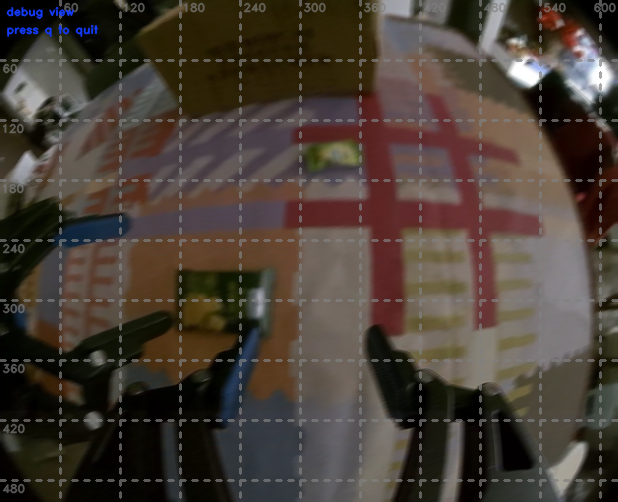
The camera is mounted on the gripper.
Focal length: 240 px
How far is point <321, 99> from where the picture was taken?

22.0 centimeters

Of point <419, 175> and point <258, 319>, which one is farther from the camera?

Point <419, 175>

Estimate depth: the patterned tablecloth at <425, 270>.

16.8 centimeters

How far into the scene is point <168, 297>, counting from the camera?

18.6 centimeters

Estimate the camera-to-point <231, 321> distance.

16.3 centimeters

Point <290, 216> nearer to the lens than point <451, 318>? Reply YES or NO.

NO

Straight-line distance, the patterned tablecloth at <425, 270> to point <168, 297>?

21.8 centimeters

